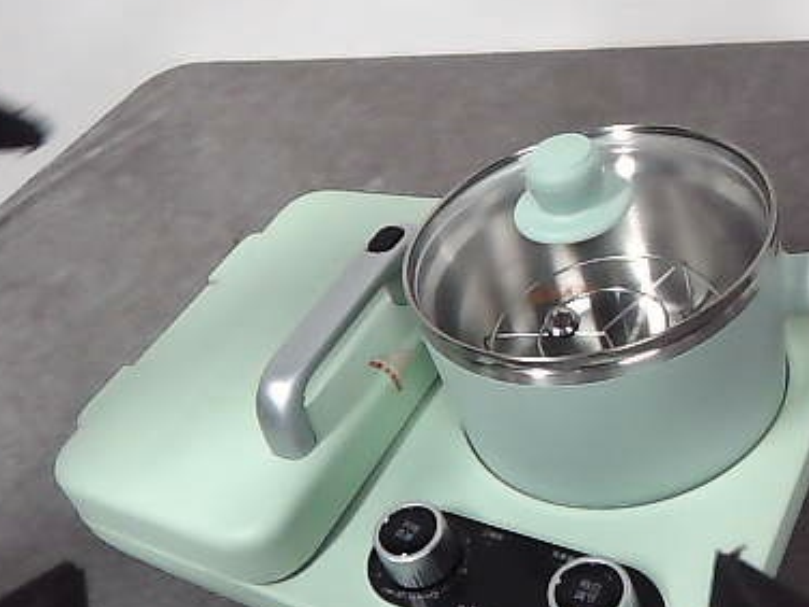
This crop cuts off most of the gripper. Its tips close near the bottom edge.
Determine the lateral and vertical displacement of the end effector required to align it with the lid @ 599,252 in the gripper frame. To center the lid @ 599,252 on the tool axis, the gripper moves 3.3 inches right and 1.3 inches down.
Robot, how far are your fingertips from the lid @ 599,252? The distance separating the lid @ 599,252 from the fingertips is 11.9 inches.
